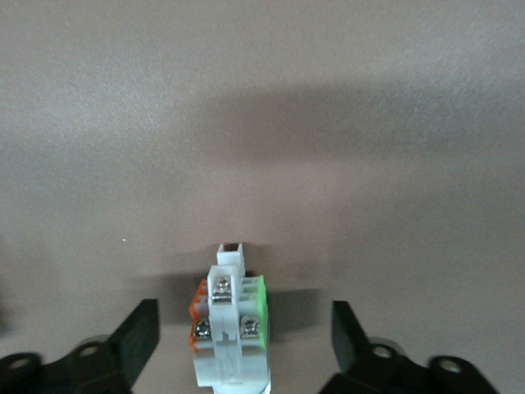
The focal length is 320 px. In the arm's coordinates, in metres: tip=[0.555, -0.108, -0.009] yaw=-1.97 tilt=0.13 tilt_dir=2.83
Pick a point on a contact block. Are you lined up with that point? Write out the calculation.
Contact block: at (230, 324)
Spot straight below the gripper: (245, 320)
Gap right in the image ≈ -0.004 m
Gap up in the image ≈ 0.022 m
Image right, in the arm's axes = (cos(yaw), sin(yaw)) = (cos(-1.97), sin(-1.97)) = (-0.389, -0.921)
Image up, in the arm's axes = (-sin(yaw), cos(yaw)) = (0.921, -0.389)
Move = gap right × image right + gap up × image up = -0.004 × (-0.389, -0.921) + 0.022 × (0.921, -0.389) = (0.022, -0.005) m
Goal = tip + move = (0.555, -0.108) + (0.022, -0.005) = (0.577, -0.113) m
Distance to move = √(0.022² + (-0.005)²) = 0.023 m
Lined up (within 0.02 m)? 0.023 ≥ 0.02, so no
